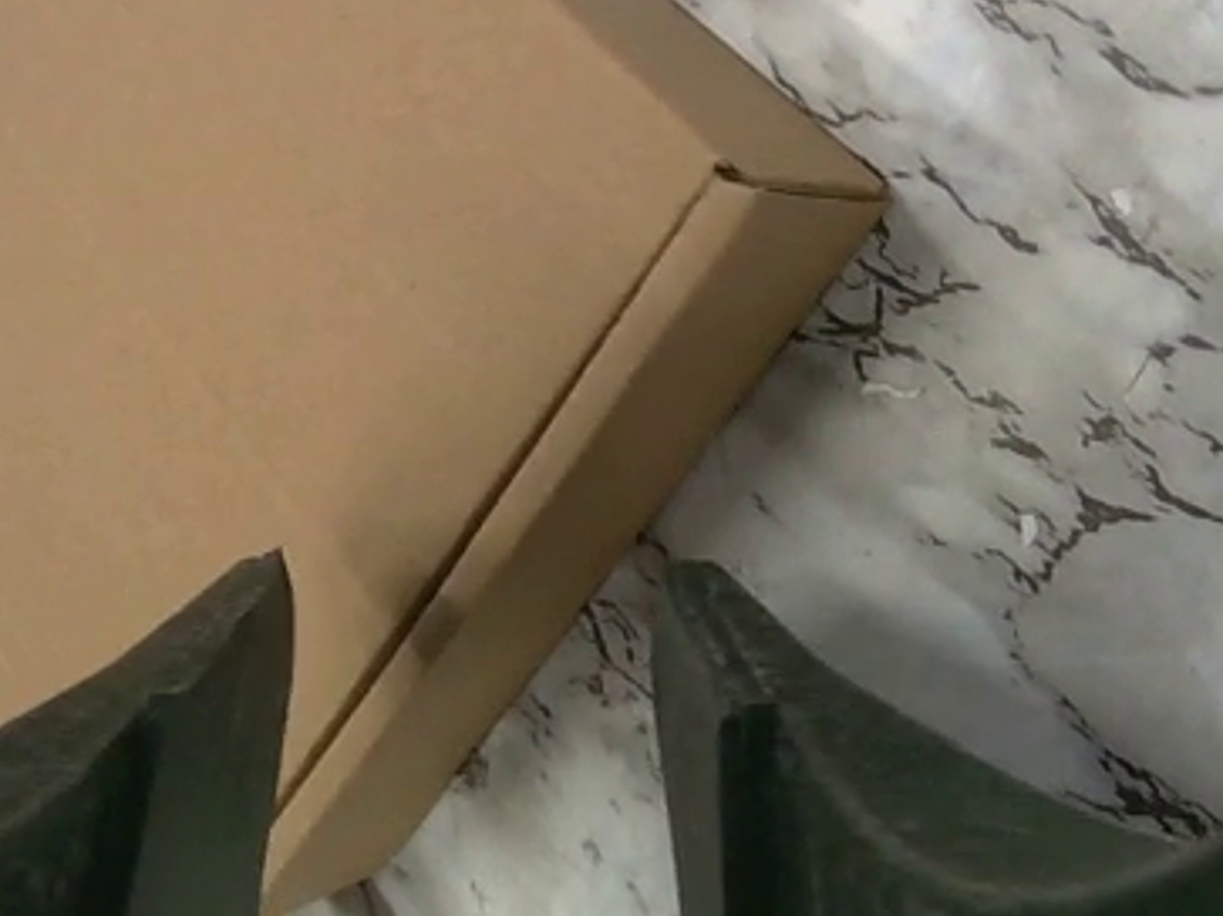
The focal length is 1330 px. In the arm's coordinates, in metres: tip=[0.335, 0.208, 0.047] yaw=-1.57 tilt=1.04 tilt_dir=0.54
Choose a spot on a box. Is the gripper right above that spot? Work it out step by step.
Box: at (244, 183)
Spot straight below the gripper: (481, 577)
Gap right in the image ≈ -0.038 m
Gap up in the image ≈ 0.047 m
Image right, in the arm's axes = (cos(yaw), sin(yaw)) = (cos(-1.57), sin(-1.57)) = (0.001, -1.000)
Image up, in the arm's axes = (-sin(yaw), cos(yaw)) = (1.000, 0.001)
Move = gap right × image right + gap up × image up = -0.038 × (0.001, -1.000) + 0.047 × (1.000, 0.001) = (0.047, 0.038) m
New position = tip + move = (0.335, 0.208) + (0.047, 0.038) = (0.382, 0.246) m
Distance to move = √(0.047² + 0.038²) = 0.060 m
Lined up (within 0.02 m)? 0.060 ≥ 0.02, so no
